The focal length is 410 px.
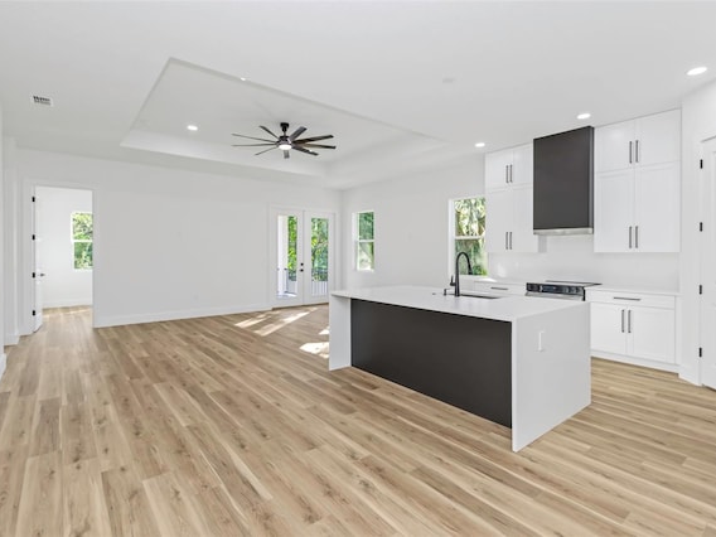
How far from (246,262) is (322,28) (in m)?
6.21

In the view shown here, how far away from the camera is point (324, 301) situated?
9.78 m

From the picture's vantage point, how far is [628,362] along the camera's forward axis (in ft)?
14.5

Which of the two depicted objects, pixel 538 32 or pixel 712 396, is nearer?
pixel 538 32

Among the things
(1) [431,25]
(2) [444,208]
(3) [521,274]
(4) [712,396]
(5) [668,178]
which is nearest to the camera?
(1) [431,25]

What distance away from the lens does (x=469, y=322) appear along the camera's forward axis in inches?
123

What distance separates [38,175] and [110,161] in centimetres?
99

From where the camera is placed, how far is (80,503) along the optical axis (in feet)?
6.79

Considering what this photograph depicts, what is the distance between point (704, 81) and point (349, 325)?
13.2 feet

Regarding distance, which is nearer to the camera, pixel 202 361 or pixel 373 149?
pixel 202 361

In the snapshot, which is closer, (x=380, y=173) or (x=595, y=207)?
(x=595, y=207)

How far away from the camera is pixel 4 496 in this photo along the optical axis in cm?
214

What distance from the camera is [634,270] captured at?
4773mm

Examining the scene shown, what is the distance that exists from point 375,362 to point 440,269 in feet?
11.9

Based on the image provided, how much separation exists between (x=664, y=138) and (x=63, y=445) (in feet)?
19.7

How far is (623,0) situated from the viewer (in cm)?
242

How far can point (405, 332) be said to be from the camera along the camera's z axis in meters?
3.75

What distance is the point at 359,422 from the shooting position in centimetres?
297

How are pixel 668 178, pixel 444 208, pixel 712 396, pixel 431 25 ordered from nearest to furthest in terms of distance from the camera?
1. pixel 431 25
2. pixel 712 396
3. pixel 668 178
4. pixel 444 208

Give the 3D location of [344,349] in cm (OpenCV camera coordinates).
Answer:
(-14, 88, 439)

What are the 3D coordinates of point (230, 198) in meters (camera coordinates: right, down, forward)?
(-2.53, -1.39, 8.17)

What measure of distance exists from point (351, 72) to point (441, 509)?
10.6 feet

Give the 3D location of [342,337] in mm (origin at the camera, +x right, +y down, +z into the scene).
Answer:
(-165, 738, 4376)
